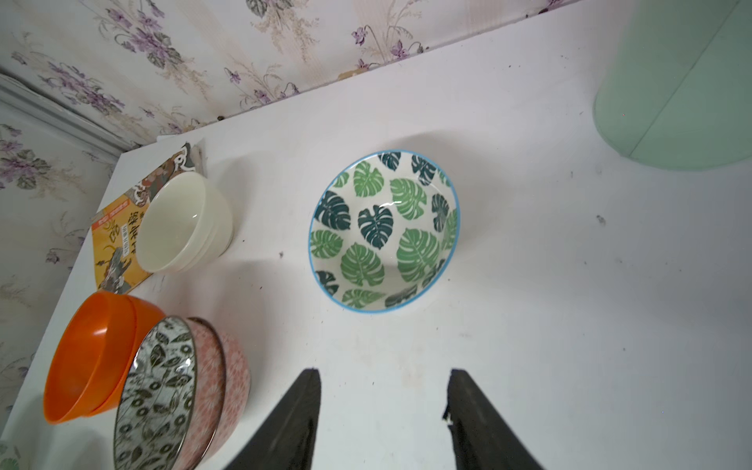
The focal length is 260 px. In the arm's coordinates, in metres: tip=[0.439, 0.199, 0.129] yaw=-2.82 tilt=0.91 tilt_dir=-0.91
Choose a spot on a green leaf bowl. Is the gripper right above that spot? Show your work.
Green leaf bowl: at (385, 232)
Where the gripper would land: (442, 364)
Gap right in the picture ≈ -0.043 m
Gap up in the picture ≈ 0.104 m
Picture right, in the arm's axes = (cos(yaw), sin(yaw)) = (cos(-2.82), sin(-2.82)) = (-0.949, -0.316)
Picture up, in the arm's axes = (-sin(yaw), cos(yaw)) = (0.316, -0.949)
Move = gap right * picture right + gap up * picture up = -0.043 * (-0.949, -0.316) + 0.104 * (0.316, -0.949) = (0.074, -0.085) m
New position = tip + move = (0.439, 0.199) + (0.074, -0.085) = (0.513, 0.114) m
Length of the move = sqrt(0.074^2 + (-0.085)^2) = 0.113 m
Lined up (within 0.02 m)? 0.113 >= 0.02, so no
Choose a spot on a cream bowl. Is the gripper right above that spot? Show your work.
Cream bowl: at (183, 221)
Where the gripper would land: (442, 364)
Gap right in the picture ≈ -0.321 m
Gap up in the picture ≈ 0.151 m
Picture right, in the arm's axes = (cos(yaw), sin(yaw)) = (cos(-2.82), sin(-2.82)) = (-0.949, -0.316)
Picture up, in the arm's axes = (-sin(yaw), cos(yaw)) = (0.316, -0.949)
Move = gap right * picture right + gap up * picture up = -0.321 * (-0.949, -0.316) + 0.151 * (0.316, -0.949) = (0.352, -0.042) m
New position = tip + move = (0.439, 0.199) + (0.352, -0.042) = (0.791, 0.157) m
Length of the move = sqrt(0.352^2 + (-0.042)^2) = 0.354 m
Lined up (within 0.02 m)? 0.354 >= 0.02, so no
